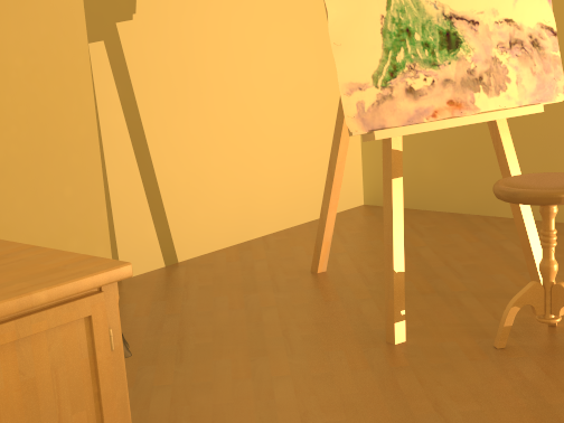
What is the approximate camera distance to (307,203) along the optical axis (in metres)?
5.55

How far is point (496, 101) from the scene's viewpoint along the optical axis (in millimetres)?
3695

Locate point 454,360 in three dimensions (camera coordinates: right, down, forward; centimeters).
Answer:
(57, 49, 327)

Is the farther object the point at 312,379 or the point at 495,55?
the point at 495,55

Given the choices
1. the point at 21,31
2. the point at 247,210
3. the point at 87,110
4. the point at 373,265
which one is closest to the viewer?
the point at 21,31

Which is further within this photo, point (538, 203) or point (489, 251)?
point (489, 251)

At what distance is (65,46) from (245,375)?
1269mm

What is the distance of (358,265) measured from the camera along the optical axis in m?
4.55

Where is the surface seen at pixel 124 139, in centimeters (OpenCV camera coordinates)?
(-72, -33, 453)

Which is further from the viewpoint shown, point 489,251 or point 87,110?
point 489,251

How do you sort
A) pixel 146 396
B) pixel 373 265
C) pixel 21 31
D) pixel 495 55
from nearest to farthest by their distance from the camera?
pixel 21 31 < pixel 146 396 < pixel 495 55 < pixel 373 265

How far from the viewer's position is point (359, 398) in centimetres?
300

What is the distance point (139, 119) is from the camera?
4585 millimetres

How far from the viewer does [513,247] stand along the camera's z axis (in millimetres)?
4692

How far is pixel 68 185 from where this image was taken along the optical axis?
8.55 feet

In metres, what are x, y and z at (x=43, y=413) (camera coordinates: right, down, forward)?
(-0.43, 0.37, 1.76)

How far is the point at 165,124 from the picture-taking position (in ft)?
15.4

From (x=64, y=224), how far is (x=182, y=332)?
4.05 feet

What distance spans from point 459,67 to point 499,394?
123 cm

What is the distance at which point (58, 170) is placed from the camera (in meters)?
2.58

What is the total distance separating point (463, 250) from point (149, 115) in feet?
5.25

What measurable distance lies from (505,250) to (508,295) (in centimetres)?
74

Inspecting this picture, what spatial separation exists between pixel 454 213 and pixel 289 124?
1038mm
